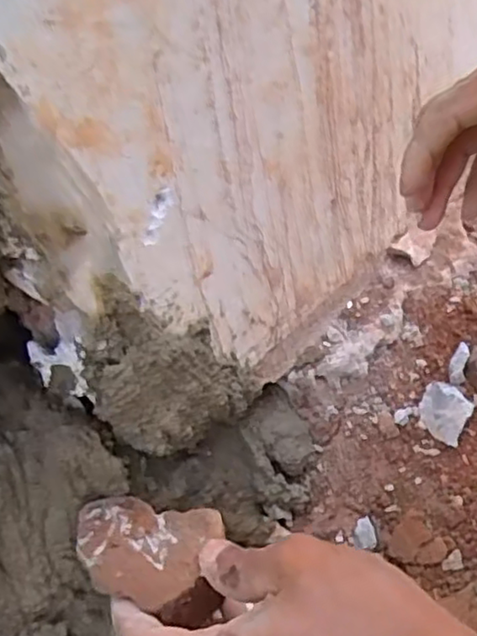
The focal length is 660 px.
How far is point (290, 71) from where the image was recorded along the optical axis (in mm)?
367

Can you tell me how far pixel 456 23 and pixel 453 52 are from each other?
2.5cm

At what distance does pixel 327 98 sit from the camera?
15.86 inches

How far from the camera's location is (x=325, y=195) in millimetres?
426

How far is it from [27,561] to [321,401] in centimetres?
19.8

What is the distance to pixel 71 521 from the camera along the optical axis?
0.350 metres

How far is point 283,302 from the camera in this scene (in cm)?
41.3

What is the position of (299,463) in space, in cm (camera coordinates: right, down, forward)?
(4.2, 9.6, 43.1)

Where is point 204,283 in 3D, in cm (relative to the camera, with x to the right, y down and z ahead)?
(-1.5, -1.8, 34.7)

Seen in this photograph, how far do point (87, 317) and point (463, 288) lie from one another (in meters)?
0.342

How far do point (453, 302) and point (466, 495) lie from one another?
16.3 centimetres

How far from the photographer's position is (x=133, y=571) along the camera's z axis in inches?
12.36

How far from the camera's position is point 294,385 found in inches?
17.31

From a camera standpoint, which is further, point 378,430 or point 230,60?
point 378,430

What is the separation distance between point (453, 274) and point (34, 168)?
1.233 feet

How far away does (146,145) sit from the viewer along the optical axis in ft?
0.973

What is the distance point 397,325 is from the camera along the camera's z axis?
0.473 meters

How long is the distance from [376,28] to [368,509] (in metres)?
0.322

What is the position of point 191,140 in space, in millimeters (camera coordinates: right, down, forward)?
(-20, -83, 316)
